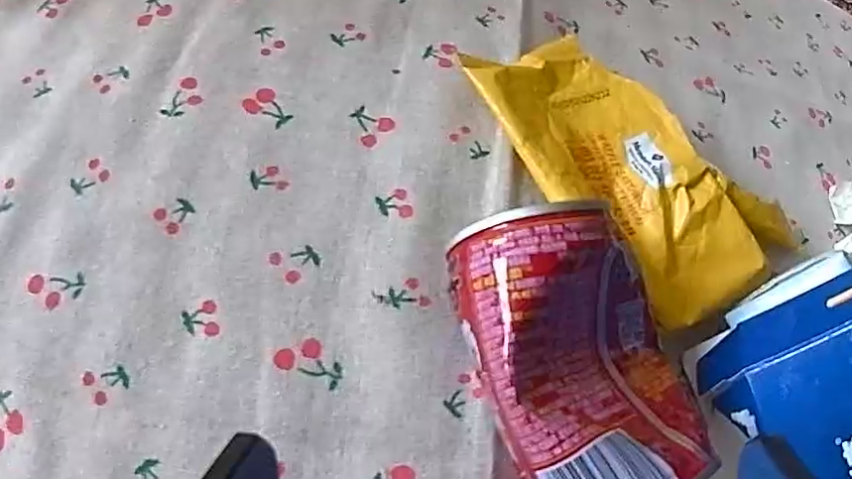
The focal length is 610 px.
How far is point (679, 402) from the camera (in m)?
0.16
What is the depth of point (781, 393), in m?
0.17
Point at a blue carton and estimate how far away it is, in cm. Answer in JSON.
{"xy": [803, 366], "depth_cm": 16.3}
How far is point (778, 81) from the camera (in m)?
0.30
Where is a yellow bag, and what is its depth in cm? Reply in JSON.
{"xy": [582, 125], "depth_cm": 21.3}
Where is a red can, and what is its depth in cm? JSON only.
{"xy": [599, 424], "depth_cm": 14.0}
